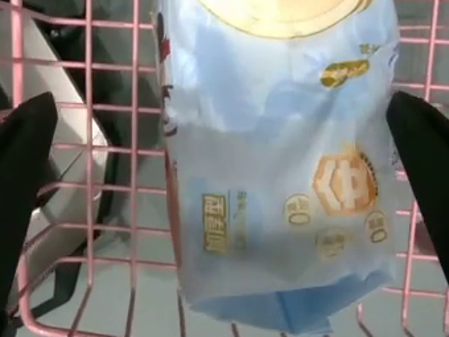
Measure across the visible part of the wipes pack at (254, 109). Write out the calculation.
Real size ≈ 7.1 cm
Edge pixels: (163, 109), (386, 109)
Apparent size = 386 - 163 = 223 px
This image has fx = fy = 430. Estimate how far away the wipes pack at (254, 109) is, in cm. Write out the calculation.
Depth = focal length * real size / apparent size = 430 * 7.1 / 223 = 13.7 cm
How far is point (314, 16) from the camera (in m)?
0.131
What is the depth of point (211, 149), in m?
0.134
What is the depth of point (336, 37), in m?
0.131
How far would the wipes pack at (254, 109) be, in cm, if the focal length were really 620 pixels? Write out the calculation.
Depth = focal length * real size / apparent size = 620 * 7.1 / 223 = 19.7 cm
